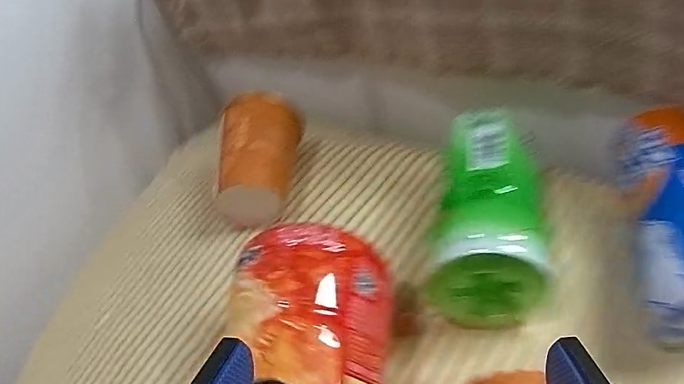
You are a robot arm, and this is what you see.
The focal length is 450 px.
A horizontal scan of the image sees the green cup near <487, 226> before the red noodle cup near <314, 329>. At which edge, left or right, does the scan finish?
left
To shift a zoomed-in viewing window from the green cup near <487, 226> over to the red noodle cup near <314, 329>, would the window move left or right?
left
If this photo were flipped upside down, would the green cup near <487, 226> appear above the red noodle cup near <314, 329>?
no
